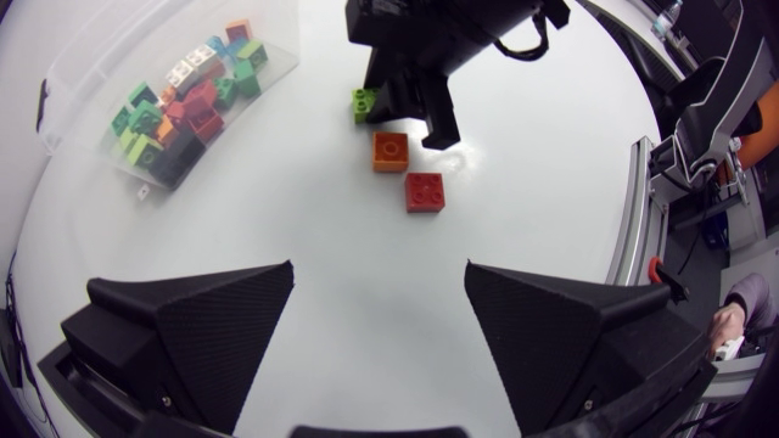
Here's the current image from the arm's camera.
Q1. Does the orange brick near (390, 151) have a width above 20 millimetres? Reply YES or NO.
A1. YES

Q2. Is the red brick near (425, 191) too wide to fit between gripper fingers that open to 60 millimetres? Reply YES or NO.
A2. NO

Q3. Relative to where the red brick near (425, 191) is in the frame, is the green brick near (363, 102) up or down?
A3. up

